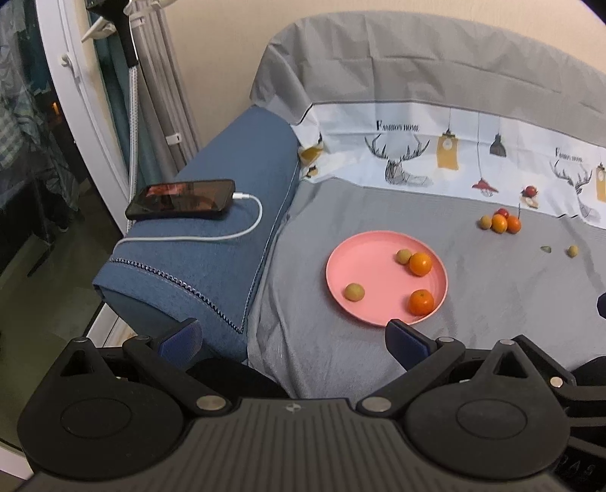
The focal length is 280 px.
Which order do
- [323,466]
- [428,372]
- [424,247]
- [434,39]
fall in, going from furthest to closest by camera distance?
[434,39] > [424,247] > [428,372] > [323,466]

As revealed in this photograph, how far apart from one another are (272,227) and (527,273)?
0.51 metres

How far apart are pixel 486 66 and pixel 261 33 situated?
2.315 feet

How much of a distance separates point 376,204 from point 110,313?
3.459 ft

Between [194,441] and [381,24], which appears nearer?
[194,441]

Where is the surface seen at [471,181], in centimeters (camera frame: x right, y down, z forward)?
(46.1, -18.9, 62.0)

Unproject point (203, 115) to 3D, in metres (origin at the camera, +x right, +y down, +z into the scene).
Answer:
(-0.372, -0.553, 0.998)

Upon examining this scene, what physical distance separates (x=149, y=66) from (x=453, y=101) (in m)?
0.85

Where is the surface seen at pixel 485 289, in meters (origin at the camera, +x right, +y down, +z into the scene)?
(0.327, 0.063, 0.403)

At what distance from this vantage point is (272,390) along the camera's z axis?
336 mm

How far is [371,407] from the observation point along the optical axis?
5.9cm

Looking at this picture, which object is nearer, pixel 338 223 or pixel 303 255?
pixel 303 255

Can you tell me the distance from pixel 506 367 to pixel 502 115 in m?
0.83

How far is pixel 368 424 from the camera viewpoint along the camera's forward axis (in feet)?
0.17

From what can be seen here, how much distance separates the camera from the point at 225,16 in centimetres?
68.6

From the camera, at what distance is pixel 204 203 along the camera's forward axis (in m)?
0.37

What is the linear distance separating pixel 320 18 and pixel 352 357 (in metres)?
0.81

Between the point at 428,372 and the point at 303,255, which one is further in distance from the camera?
the point at 303,255

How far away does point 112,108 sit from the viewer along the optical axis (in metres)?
0.69

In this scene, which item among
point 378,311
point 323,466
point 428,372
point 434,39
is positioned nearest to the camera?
point 323,466

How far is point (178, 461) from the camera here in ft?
0.13

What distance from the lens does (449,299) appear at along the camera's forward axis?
1.314ft

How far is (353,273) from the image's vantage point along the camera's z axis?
1.499ft
